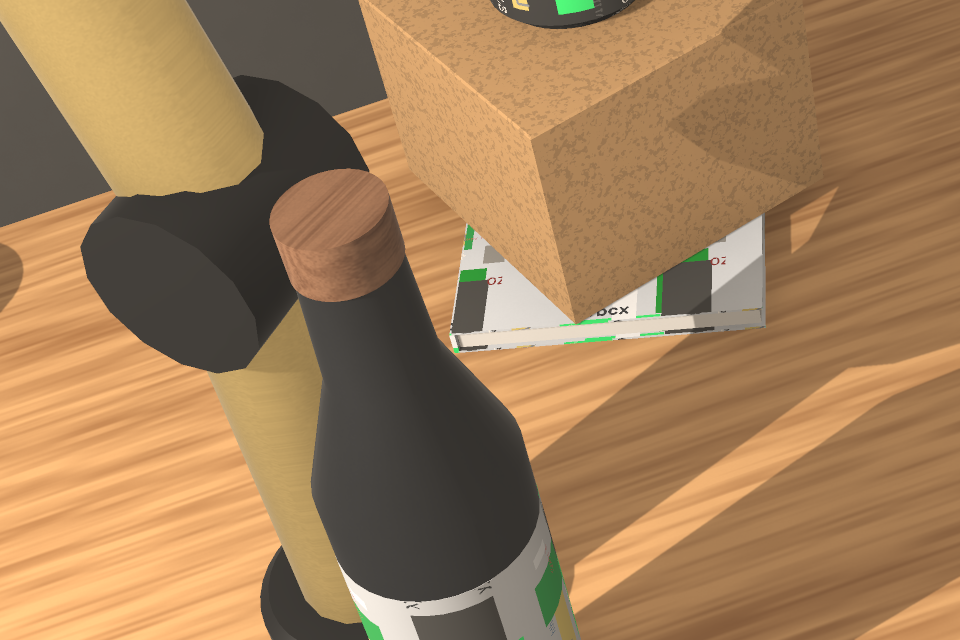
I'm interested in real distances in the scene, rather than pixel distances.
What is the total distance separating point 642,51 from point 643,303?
0.326ft

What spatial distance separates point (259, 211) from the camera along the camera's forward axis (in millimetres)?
527

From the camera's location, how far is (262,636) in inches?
27.27

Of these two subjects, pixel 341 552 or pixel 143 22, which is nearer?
pixel 143 22

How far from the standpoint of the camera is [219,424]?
2.542ft

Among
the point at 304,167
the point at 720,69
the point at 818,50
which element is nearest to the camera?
the point at 304,167

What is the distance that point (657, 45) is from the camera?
0.718 meters

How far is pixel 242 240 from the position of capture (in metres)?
0.522

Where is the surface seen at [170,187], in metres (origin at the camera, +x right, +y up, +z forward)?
(-0.081, 0.035, 0.522)

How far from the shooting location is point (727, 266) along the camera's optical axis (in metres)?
0.763

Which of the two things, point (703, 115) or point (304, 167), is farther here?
point (703, 115)

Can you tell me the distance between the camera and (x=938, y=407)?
27.70 inches

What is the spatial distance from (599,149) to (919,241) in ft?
0.460

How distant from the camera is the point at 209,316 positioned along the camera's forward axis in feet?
1.751

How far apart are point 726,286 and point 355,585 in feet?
0.844

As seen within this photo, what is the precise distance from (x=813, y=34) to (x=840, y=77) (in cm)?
3.5

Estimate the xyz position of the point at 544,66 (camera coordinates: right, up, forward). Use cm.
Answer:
(2.4, 9.2, 72.3)
